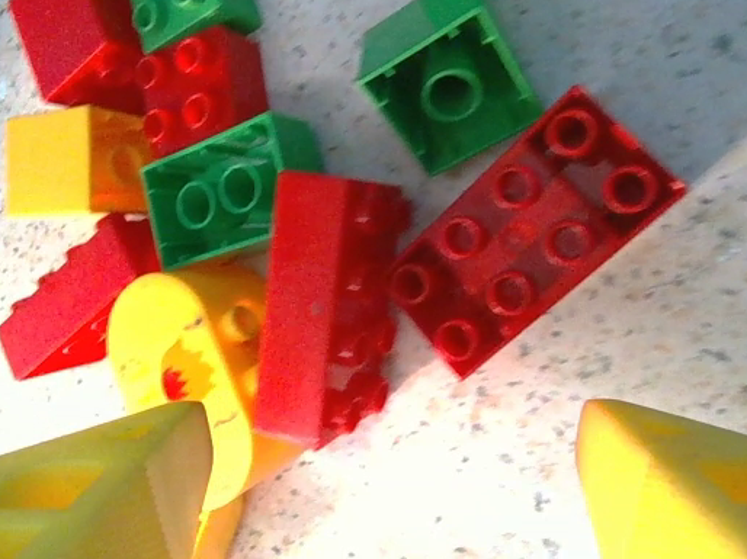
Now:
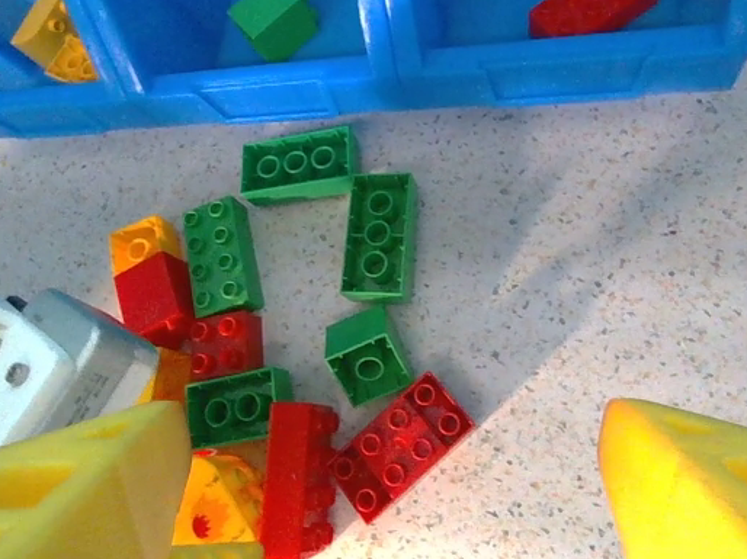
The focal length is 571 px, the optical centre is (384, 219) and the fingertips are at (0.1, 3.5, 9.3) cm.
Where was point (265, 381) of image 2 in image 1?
[262, 141]
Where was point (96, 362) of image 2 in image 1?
out of view
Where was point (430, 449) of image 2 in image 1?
[586, 241]
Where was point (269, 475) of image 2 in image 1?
[274, 301]
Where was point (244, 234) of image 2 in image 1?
out of view
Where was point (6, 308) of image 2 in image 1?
out of view
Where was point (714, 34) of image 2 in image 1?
out of view
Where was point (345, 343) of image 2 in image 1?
[397, 47]
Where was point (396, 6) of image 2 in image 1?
out of view
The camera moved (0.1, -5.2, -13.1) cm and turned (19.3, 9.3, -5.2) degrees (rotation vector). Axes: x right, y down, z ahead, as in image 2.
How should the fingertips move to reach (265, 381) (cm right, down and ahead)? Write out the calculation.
In image 1: (262, 141)
Lens distortion: small
With the camera's turn undone = (262, 141) rotated by (-19.3, -9.3, 5.2) degrees = (158, 321)
Parallax in x = 158 - 265 = -107 px
Pixels from centre = 158 - 384 = -226 px
Depth = (focal length * move right - pixels from centre * move ahead) / parallax = (571 * 0.1 - (-226) * (-13.1)) / (-107) = (57.1 - 2960.6) / (-107) = -2903.5 / (-107) = 27.1 cm
Right of the camera = (x - centre x) * depth / focal length = (265 - 384) * 27.1 / 571 = -5.6 cm
Down from the camera = (y - centre y) * depth / focal length = (381 - 219) * 27.1 / 571 = 7.7 cm
Offset = (right, down, depth) - fingertips = (-5.6, 7.7, 27.1) - (0.1, 3.5, 9.3) = (-5.7, 4.2, 17.8) cm
If I closed now, would that point be between the fingertips? no
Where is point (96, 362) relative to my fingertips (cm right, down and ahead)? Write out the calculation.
In image 1: out of view, so can't triangulate
Estimated depth ≈ 15.3 cm
Right of the camera = (x - centre x) * depth / focal length = (96 - 384) * 15.3 / 571 = -7.7 cm
Down from the camera = (y - centre y) * depth / focal length = (362 - 219) * 15.3 / 571 = 3.8 cm
Offset = (right, down, depth) - fingertips = (-7.7, 3.8, 15.3) - (0.1, 3.5, 9.3) = (-7.8, 0.3, 6.0) cm
If I closed now, would that point be between the fingertips? no
